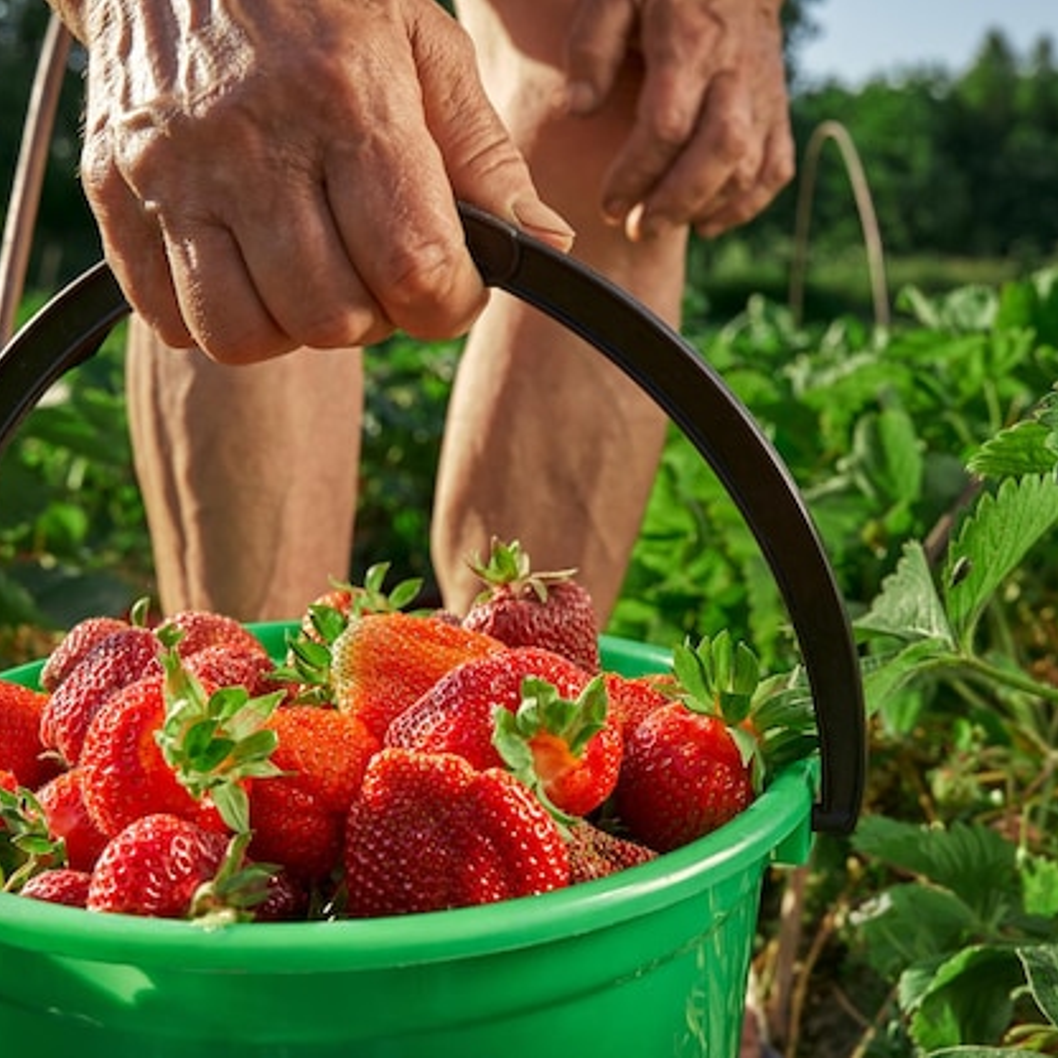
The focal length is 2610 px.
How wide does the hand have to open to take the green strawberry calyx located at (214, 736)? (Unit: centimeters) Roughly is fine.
3 centimetres
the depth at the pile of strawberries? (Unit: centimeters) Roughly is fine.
64 centimetres
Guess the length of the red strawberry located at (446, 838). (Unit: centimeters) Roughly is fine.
5 centimetres
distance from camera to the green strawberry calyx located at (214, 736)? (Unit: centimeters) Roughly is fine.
60 centimetres
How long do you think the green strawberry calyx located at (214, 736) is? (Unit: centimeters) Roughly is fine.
5 centimetres
